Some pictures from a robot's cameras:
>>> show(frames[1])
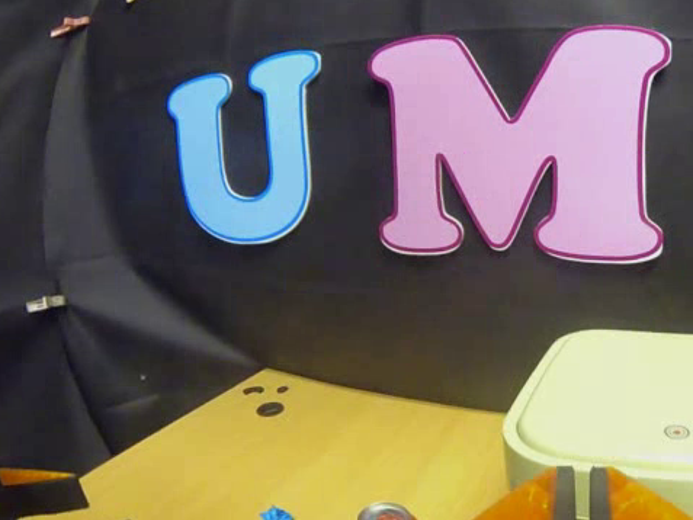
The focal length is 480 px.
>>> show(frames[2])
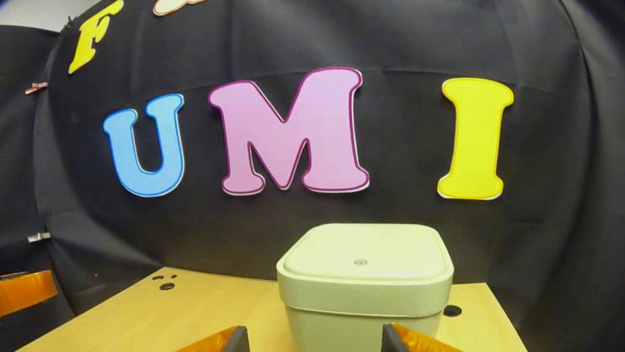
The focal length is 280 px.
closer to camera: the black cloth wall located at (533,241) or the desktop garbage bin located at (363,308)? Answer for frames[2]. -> The desktop garbage bin, by the look of it.
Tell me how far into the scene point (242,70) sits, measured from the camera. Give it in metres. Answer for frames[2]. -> 0.574 m, roughly.
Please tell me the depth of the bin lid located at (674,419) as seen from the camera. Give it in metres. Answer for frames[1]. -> About 0.197 m from the camera.
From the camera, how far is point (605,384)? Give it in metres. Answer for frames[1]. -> Approximately 0.257 m.
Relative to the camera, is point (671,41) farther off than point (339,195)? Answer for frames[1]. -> nope
